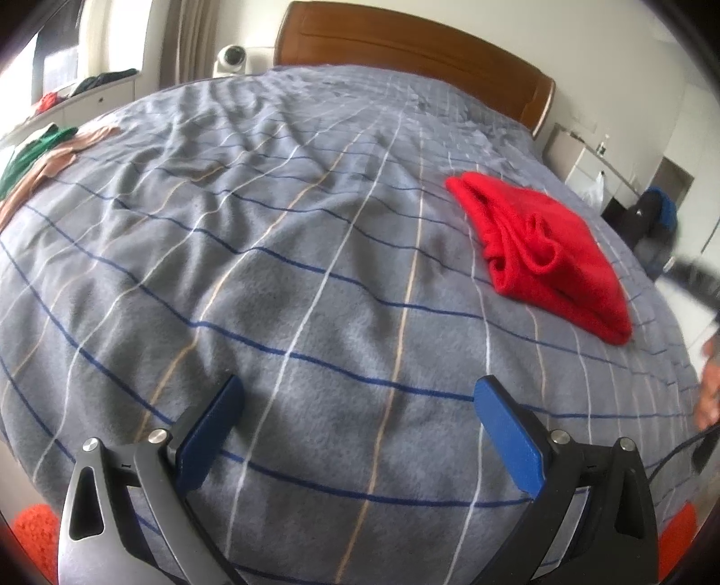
Prompt: From where this photo was taken, how far away is the folded red garment at column 546, row 256?
Response: The depth is 6.8 in.

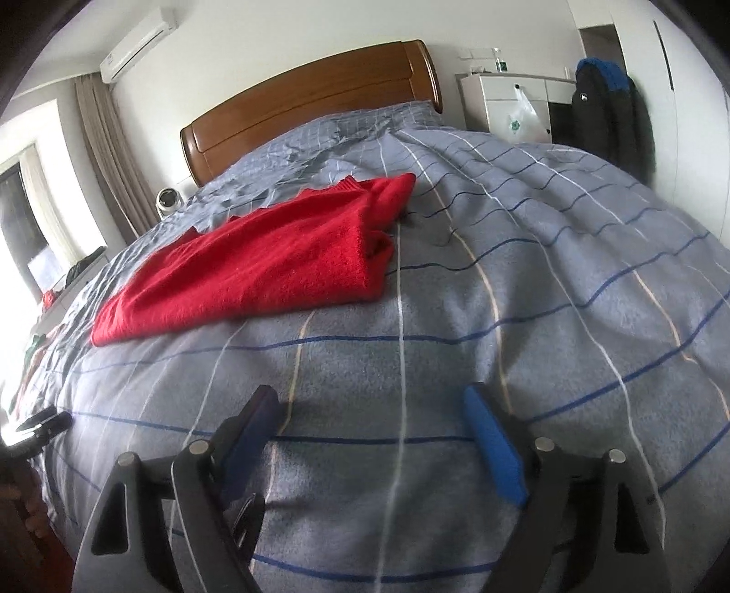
Prompt: From where this photo was taken, how far away is the spot at pixel column 228, row 408?
Response: The depth is 4.4 in.

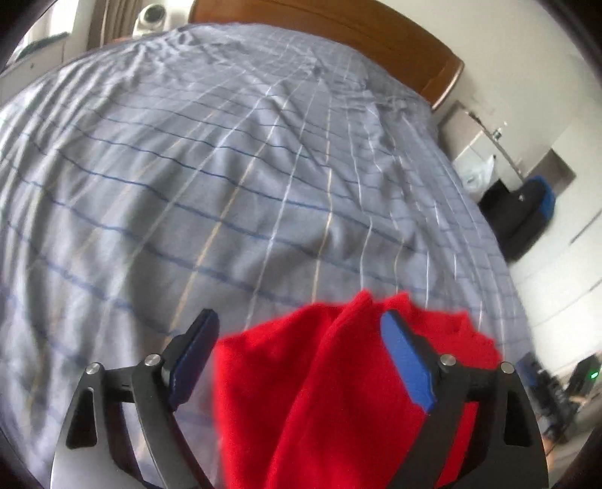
Prompt: From where this photo was taken, how far away is the spot at pixel column 222, row 429?
Response: The depth is 3.7 in.

